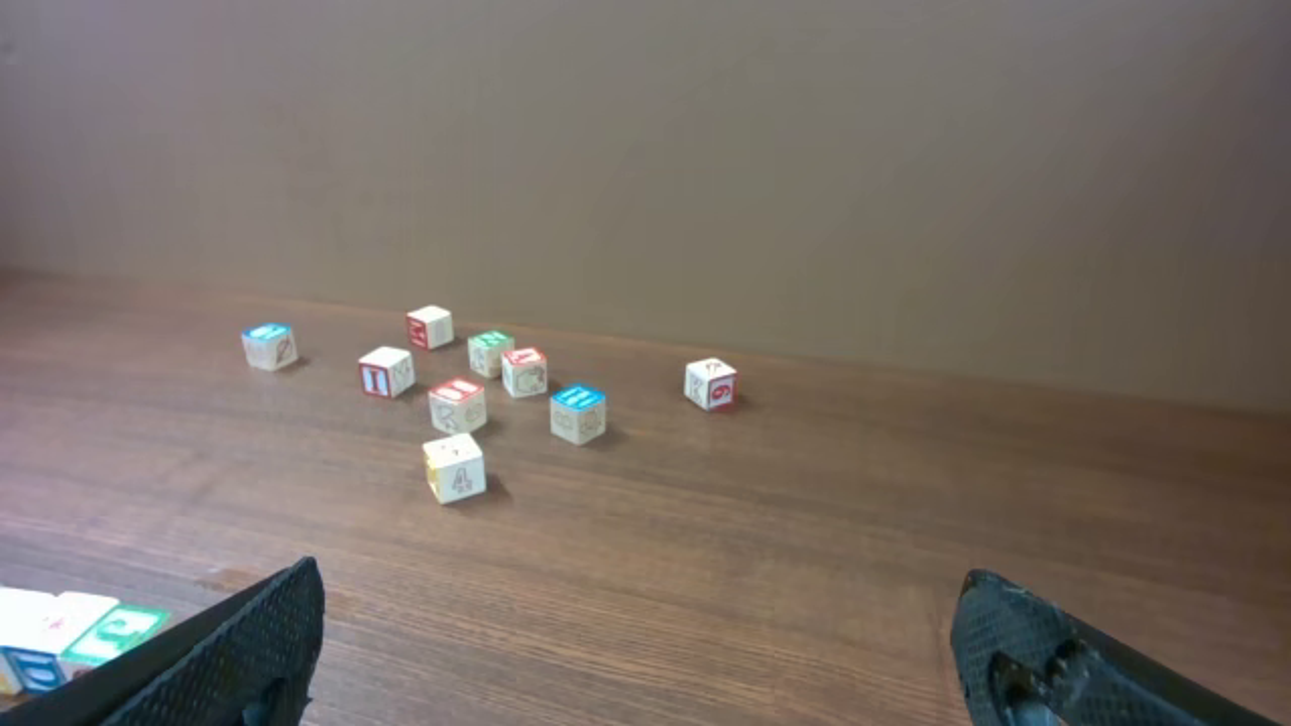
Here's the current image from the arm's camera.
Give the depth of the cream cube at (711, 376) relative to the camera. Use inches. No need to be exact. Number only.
20
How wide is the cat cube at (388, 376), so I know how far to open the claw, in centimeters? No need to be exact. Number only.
4
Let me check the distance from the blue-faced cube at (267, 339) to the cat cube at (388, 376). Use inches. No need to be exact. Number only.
5
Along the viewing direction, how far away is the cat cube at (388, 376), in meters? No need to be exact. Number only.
0.52
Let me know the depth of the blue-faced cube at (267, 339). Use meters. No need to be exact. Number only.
0.56
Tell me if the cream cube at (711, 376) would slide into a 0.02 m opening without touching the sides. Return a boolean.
False
